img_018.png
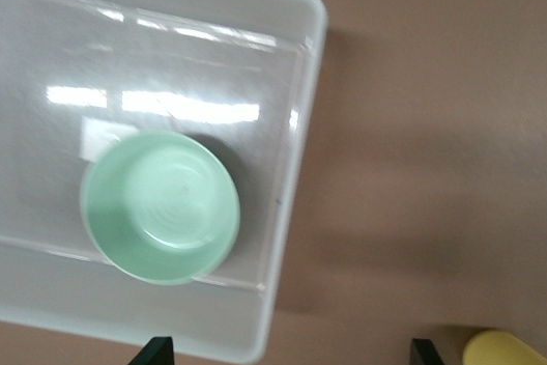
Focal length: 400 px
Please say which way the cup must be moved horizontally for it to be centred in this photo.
Right
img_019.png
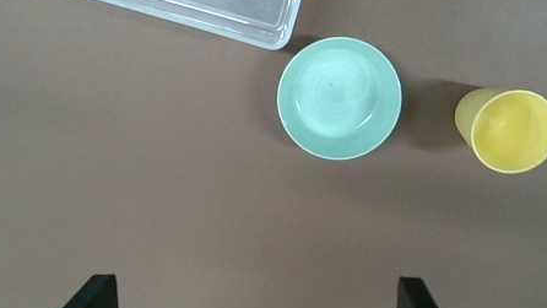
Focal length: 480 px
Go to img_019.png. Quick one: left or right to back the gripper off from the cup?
Left
